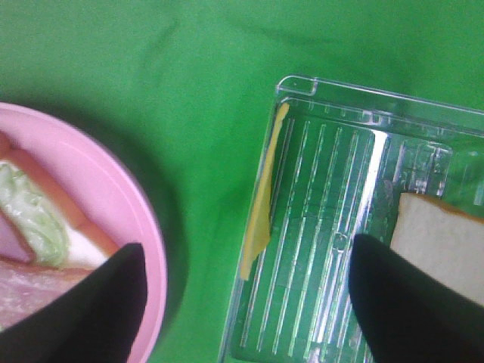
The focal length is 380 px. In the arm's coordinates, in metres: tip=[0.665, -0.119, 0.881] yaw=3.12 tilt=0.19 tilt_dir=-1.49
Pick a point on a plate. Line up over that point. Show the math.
Plate: pixel (108, 193)
Going straight down, the gripper lands at: (240, 178)
Gap right in the picture ~ -0.085 m
Gap up in the picture ~ -0.009 m
Picture right, in the arm's axes = (cos(yaw), sin(yaw)) = (cos(3.12), sin(3.12)) = (-1.000, 0.022)
Picture up, in the arm's axes = (-sin(yaw), cos(yaw)) = (-0.022, -1.000)
Move = gap right * picture right + gap up * picture up = -0.085 * (-1.000, 0.022) + (-0.009) * (-0.022, -1.000) = (0.085, 0.007) m
Goal = tip + move = (0.665, -0.119) + (0.085, 0.007) = (0.750, -0.112) m
Distance to move = sqrt(0.085**2 + 0.007**2) = 0.085 m
Lined up to begin with (within 0.02 m)? 0.085 >= 0.02, so no
